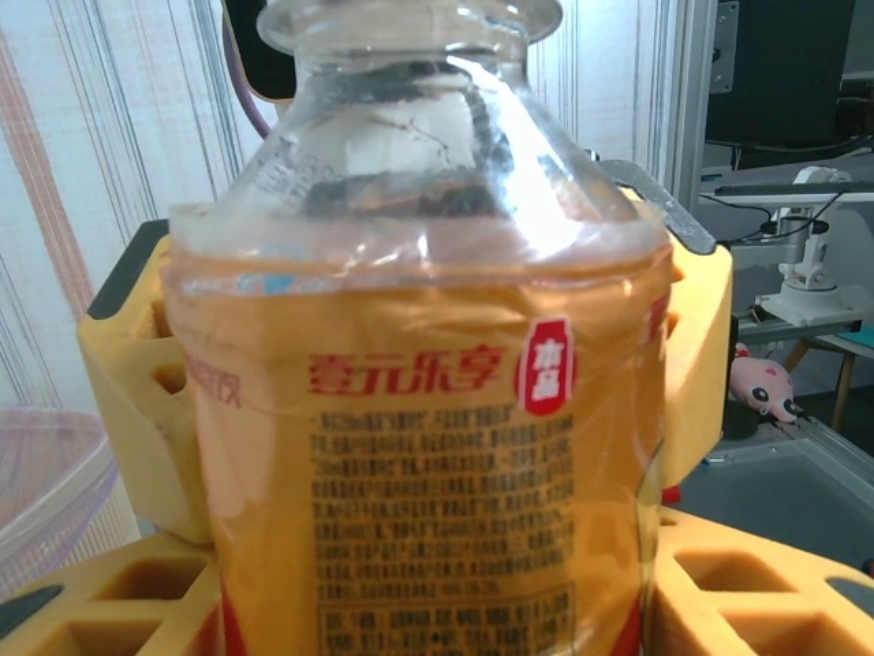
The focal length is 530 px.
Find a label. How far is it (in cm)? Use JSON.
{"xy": [432, 463], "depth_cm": 4.6}
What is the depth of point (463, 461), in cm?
4.7
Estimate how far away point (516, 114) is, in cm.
6.0
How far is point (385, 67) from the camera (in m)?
0.062
